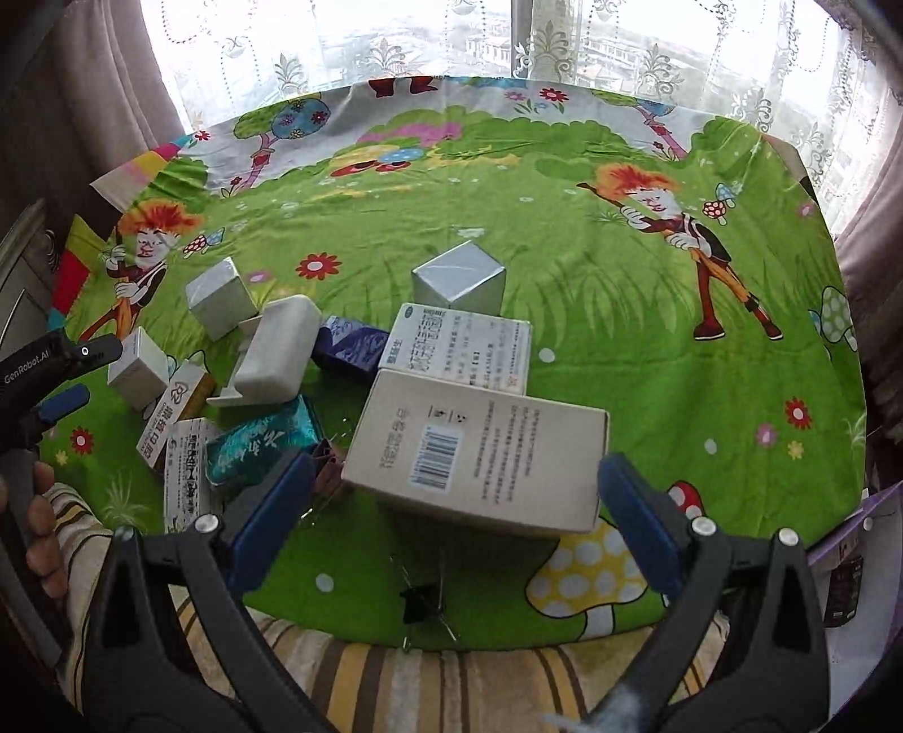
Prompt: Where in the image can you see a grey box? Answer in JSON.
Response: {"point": [217, 296]}

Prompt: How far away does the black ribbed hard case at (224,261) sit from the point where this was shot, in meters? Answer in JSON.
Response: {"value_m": null}

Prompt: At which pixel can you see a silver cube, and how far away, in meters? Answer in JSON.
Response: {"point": [460, 281], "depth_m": 0.185}

